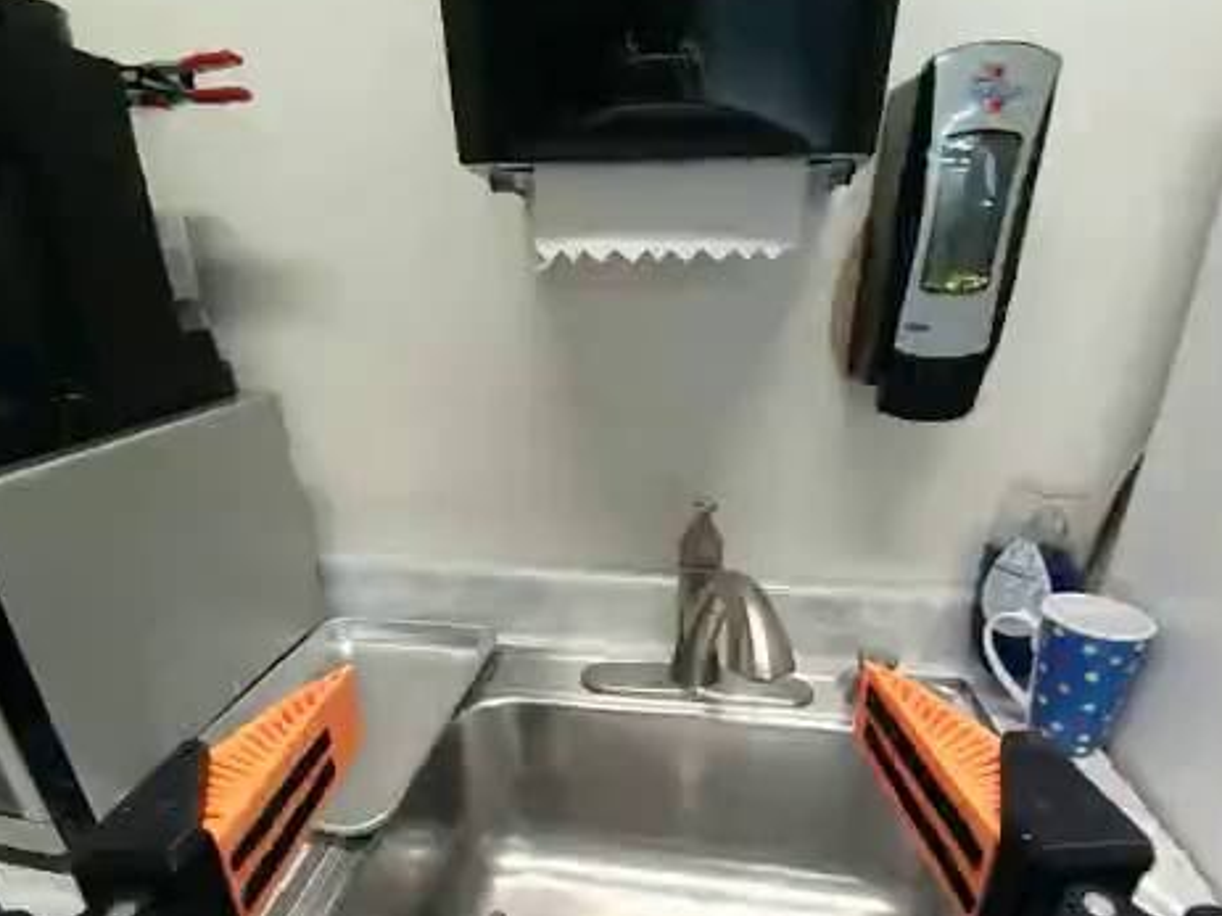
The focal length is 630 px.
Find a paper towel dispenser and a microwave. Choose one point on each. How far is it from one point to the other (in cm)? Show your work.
Paper towel dispenser: pixel (671, 11), depth: about 38.6 cm
Microwave: pixel (128, 608), depth: about 52.7 cm
Offset in the image plane: about 58.7 cm
Depth offset = 52.7 - 38.6 = 14.1 cm
Total distance = sqrt(offset in the image plane^2 + depth offset^2) = sqrt(58.7^2 + 14.1^2) = 60.4 cm
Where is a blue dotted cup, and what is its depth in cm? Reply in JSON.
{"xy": [1088, 666], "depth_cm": 56.7}
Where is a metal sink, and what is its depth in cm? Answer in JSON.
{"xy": [632, 896], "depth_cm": 70.3}
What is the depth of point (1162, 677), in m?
0.562
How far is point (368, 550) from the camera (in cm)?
83.8
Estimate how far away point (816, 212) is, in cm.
61.2
